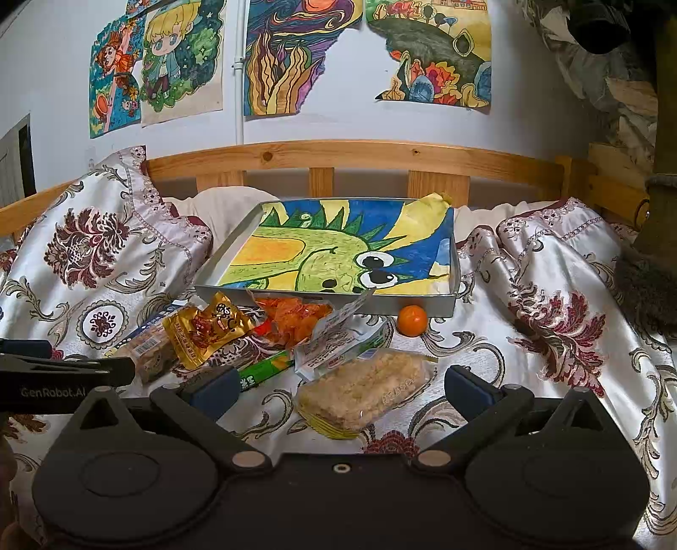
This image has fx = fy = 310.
Depth estimate for pixel x=152, y=61, please. Roughly is fine.
It's roughly 54 cm from the lens.
Pixel x=101, y=156 or pixel x=270, y=224: which one is farther away from the camera?
Pixel x=101, y=156 is the more distant one.
How far into the scene is pixel x=104, y=103, counting from the camera? Roughly is fine.
Roughly 59 cm from the viewpoint.
what depth is pixel x=216, y=362 at
Roughly is fine.
Close to 32 cm.
For this image, determine the depth of pixel x=375, y=44. Roughly is fine.
That's 50 cm.
Does the gap between the lens and pixel x=86, y=314 exceed 20 cm? Reply YES or NO.
YES.
